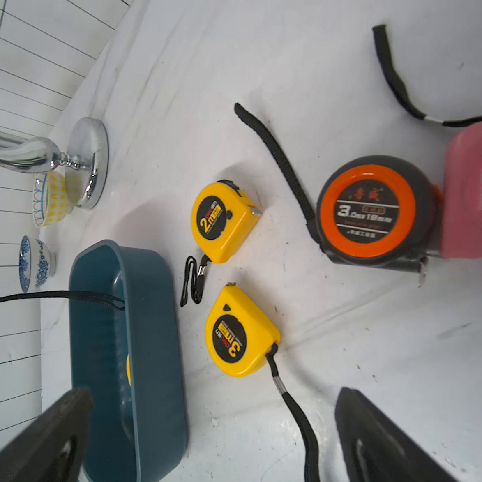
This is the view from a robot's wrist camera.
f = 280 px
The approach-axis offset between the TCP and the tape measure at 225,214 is 15 cm.
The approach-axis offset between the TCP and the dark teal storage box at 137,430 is 8 cm.
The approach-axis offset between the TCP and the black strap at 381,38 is 14 cm.
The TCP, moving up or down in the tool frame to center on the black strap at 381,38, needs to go 12 cm up.
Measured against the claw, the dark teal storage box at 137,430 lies left.
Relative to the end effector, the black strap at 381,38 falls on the right.
